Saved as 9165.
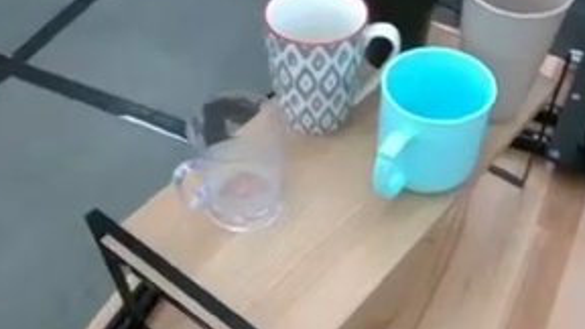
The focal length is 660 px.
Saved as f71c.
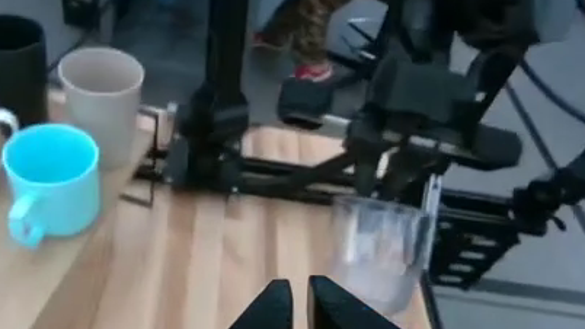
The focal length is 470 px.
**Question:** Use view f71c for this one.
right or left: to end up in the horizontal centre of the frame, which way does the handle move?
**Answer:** right

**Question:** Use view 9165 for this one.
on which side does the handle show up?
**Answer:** right

